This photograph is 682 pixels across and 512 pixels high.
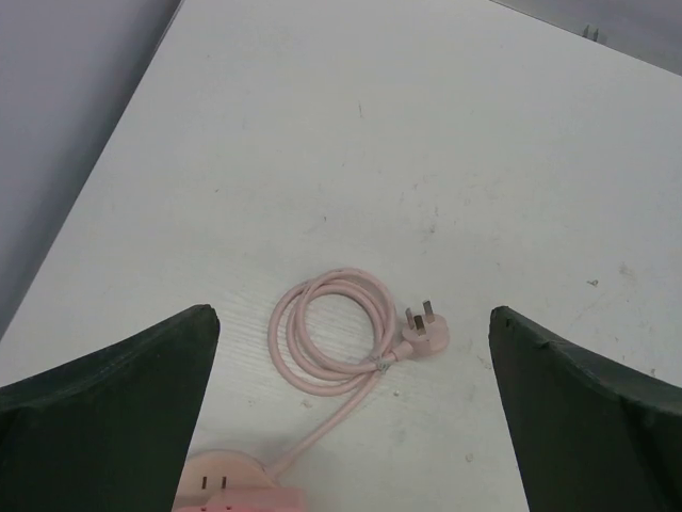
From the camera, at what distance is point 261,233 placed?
395mm

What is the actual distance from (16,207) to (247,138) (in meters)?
0.18

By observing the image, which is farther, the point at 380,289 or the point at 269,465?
the point at 380,289

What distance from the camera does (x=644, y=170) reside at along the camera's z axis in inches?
18.12

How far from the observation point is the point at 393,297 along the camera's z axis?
391 mm

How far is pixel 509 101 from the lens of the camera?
465 millimetres

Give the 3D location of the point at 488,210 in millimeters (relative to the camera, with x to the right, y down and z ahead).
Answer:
(139, -42, 426)

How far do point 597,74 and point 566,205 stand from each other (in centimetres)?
17.2

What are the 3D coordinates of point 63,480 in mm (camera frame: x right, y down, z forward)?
(-46, 37, 78)

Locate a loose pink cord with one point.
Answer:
(341,280)

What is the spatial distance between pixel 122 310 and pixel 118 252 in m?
0.05

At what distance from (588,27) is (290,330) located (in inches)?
19.07

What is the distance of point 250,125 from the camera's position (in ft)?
1.39

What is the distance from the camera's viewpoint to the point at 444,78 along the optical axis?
0.46 m

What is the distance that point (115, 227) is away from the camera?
0.38m

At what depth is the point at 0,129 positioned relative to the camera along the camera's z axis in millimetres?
320

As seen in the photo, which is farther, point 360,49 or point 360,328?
point 360,49

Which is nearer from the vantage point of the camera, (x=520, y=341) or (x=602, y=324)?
(x=520, y=341)
